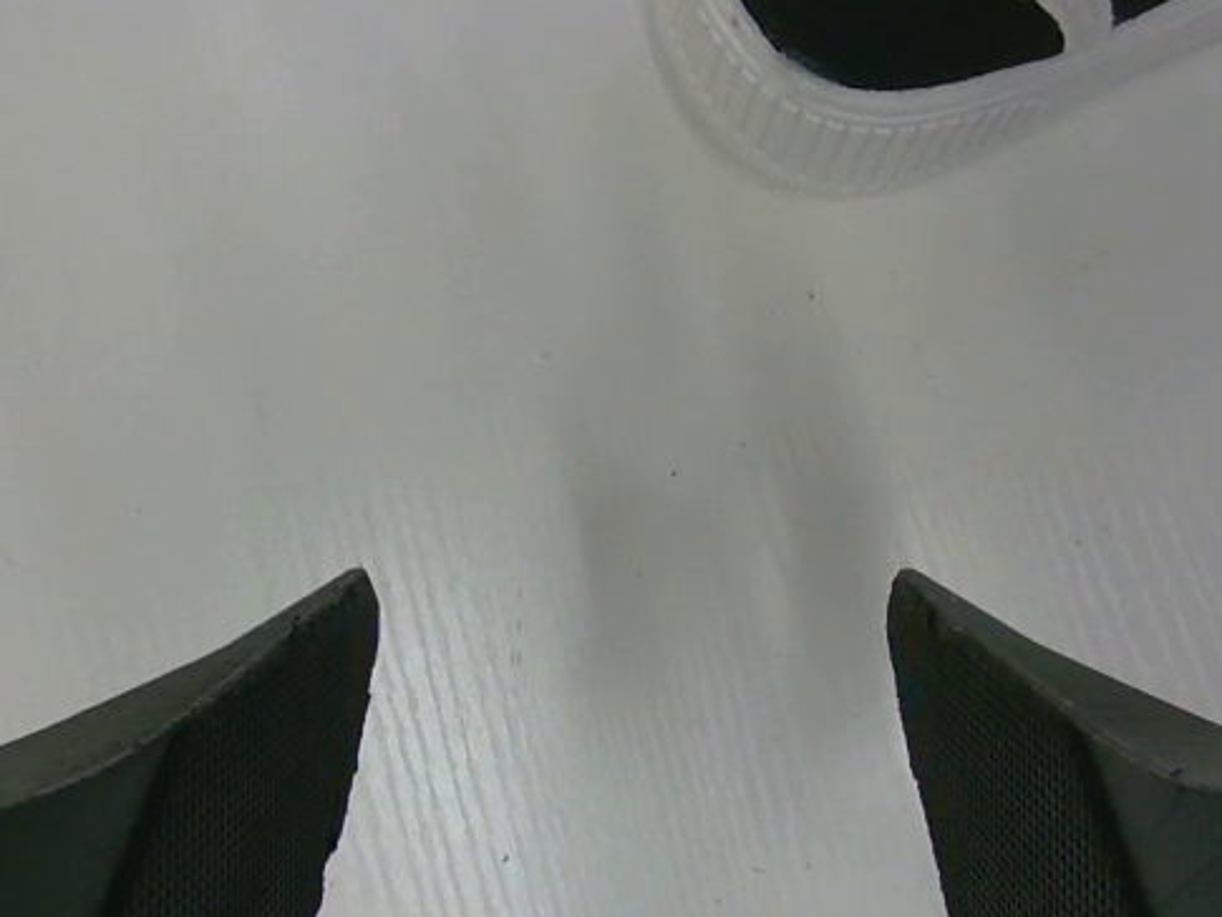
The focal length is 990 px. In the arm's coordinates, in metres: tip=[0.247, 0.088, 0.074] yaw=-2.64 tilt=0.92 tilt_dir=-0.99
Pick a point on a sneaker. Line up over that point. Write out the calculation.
Sneaker: pixel (873, 16)
Spot straight below the gripper: (662, 570)
Error right in the picture ≈ 0.040 m
Error up in the picture ≈ 0.089 m
Picture right, in the arm's axes = (cos(yaw), sin(yaw)) = (cos(-2.64), sin(-2.64)) = (-0.877, -0.481)
Picture up, in the arm's axes = (-sin(yaw), cos(yaw)) = (0.481, -0.877)
Move = error right · picture right + error up · picture up = 0.040 · (-0.877, -0.481) + 0.089 · (0.481, -0.877) = (0.008, -0.097) m
Target = tip + move = (0.247, 0.088) + (0.008, -0.097) = (0.255, -0.009) m
Length of the move = √(0.008² + (-0.097)²) = 0.097 m
Lined up before moving (within 0.02 m)? 0.097 ≥ 0.02, so no
